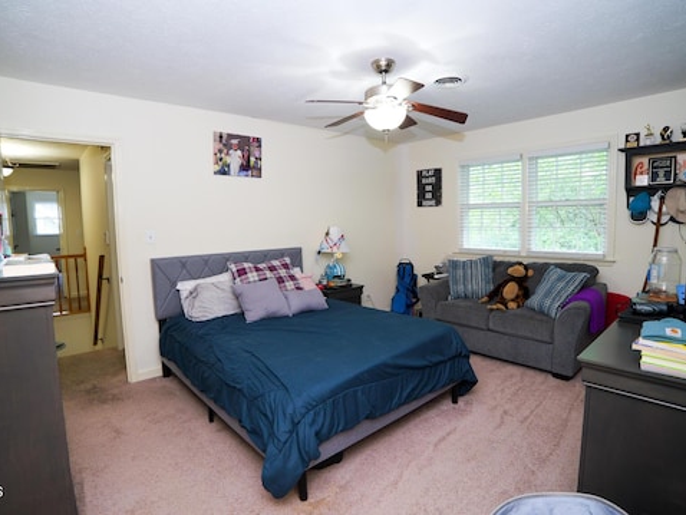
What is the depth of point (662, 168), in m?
3.464
